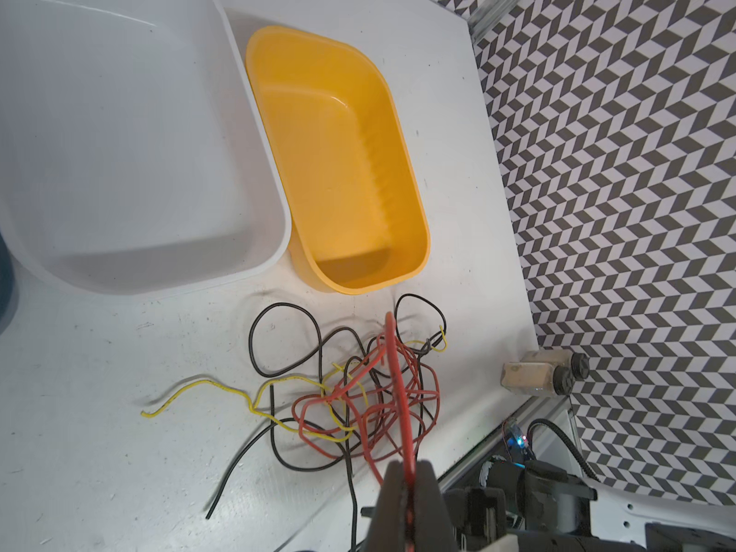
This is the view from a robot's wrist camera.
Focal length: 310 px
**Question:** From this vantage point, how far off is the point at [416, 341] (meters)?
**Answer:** 0.440 meters

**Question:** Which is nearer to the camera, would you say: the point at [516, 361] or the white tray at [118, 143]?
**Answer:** the white tray at [118, 143]

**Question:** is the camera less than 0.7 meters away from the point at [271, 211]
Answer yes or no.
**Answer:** yes

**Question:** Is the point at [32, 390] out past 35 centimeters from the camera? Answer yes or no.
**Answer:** no

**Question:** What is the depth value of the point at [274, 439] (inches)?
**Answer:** 12.2 inches

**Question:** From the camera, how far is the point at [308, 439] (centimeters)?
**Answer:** 32.4 centimeters

